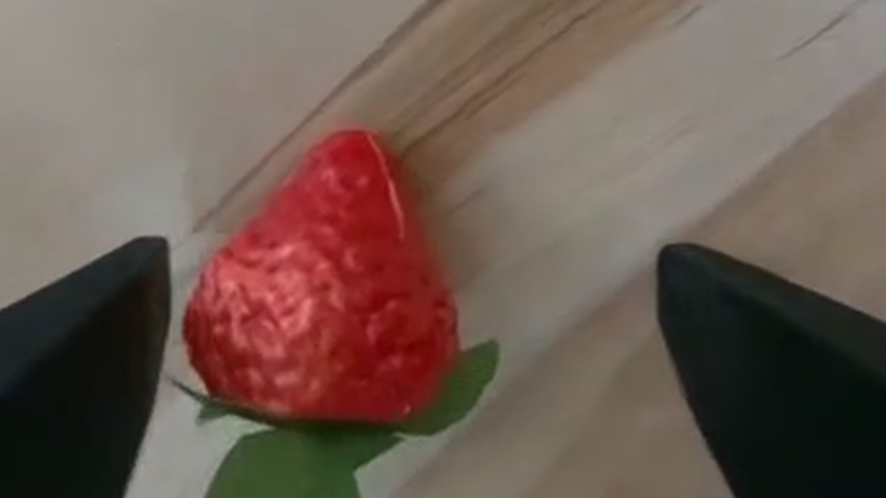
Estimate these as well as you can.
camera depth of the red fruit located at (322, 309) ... 9 centimeters.
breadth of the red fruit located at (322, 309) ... 3 centimeters.
